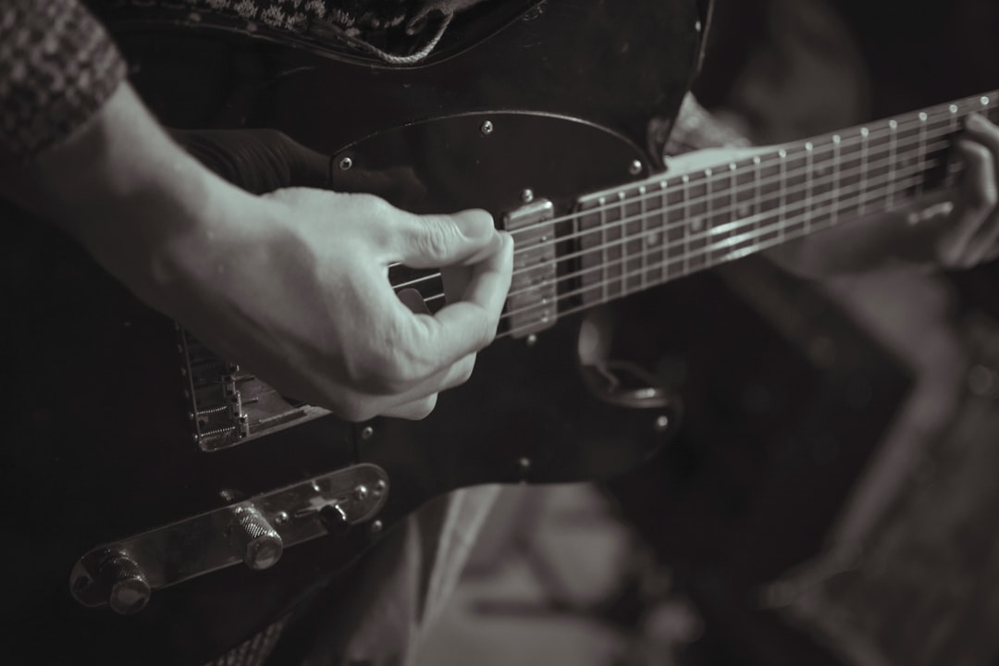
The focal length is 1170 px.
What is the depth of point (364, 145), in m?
0.550
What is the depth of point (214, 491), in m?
0.557
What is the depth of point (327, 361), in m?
0.493
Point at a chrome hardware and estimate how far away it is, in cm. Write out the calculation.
Location: (226, 538)
Edge pixels: (70, 589), (388, 481)
Size in pixels = √((388 - 70)² + (589 - 481)²) = 336 px
Real size ≈ 16.0 cm
Distance = focal length × real size / size in pixels = 1170 × 16.0 / 336 = 55.7 cm
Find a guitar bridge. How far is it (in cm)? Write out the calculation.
Location: (233, 400)
Edge pixels: (181, 371), (301, 423)
Size in pixels = √((301 - 181)² + (423 - 371)²) = 131 px
Real size ≈ 6.1 cm
Distance = focal length × real size / size in pixels = 1170 × 6.1 / 131 = 54.5 cm
